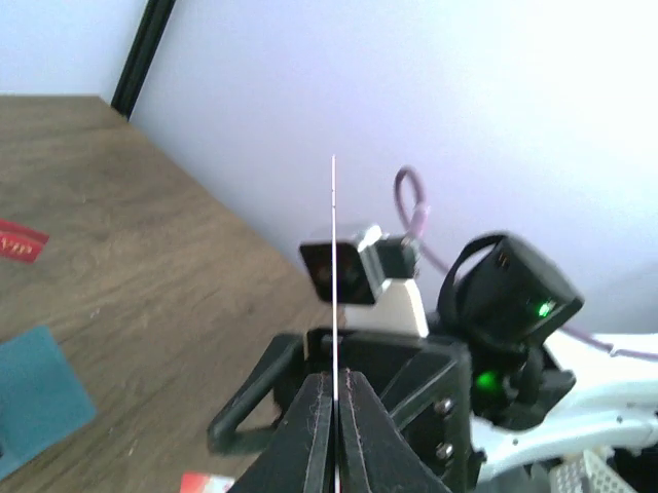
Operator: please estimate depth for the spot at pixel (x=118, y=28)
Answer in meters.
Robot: 0.703 meters
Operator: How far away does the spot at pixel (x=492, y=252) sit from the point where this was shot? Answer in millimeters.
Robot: 262 millimeters
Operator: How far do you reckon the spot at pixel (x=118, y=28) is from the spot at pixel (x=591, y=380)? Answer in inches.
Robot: 33.8 inches
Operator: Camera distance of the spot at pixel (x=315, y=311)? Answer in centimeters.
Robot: 67.9 centimeters
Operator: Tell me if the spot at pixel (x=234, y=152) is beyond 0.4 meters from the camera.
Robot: Yes
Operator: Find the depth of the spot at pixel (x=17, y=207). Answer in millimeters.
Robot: 486 millimeters
